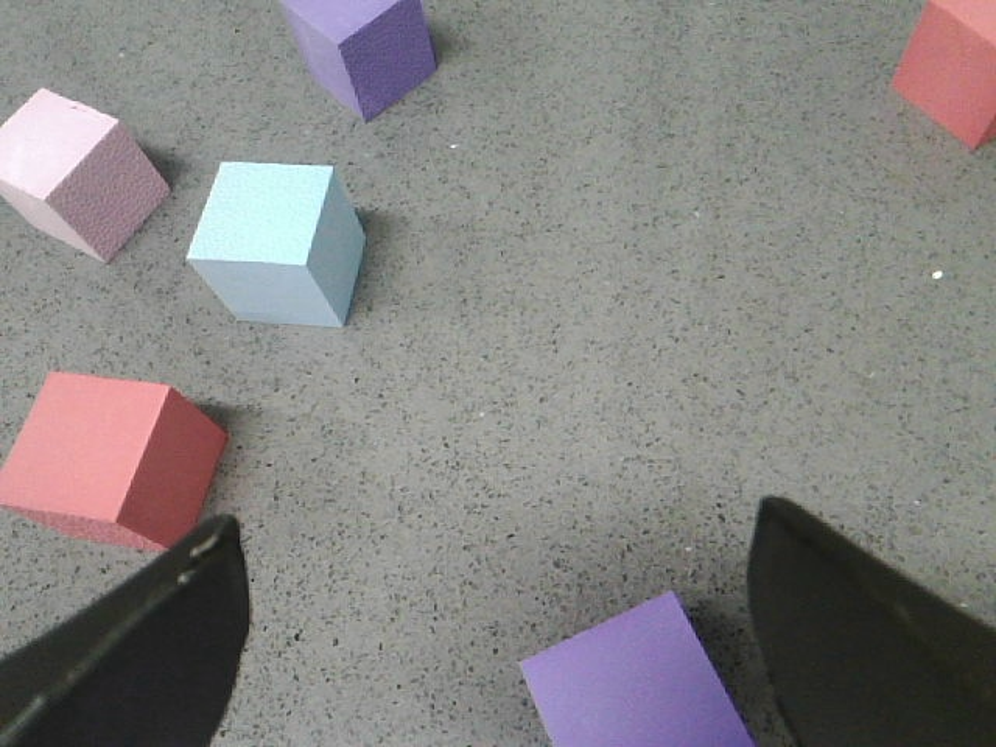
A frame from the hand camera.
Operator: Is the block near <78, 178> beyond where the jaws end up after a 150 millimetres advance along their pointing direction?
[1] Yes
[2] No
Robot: [1]
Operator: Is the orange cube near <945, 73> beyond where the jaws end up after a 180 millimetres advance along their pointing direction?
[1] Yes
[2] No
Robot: [1]
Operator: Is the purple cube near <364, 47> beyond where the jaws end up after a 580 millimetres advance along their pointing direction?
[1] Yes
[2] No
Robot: [2]
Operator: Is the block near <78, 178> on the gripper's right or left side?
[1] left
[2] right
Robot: [1]
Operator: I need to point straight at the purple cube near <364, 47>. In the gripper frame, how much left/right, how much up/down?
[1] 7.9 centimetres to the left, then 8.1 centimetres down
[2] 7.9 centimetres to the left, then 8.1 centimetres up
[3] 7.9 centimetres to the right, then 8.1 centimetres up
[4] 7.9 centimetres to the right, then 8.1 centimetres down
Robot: [2]
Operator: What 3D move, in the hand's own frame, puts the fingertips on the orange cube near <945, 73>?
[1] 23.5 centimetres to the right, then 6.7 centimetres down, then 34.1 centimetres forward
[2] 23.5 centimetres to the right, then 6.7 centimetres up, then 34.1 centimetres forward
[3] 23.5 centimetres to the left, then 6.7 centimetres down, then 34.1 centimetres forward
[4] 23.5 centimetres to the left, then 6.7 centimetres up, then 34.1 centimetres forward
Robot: [2]
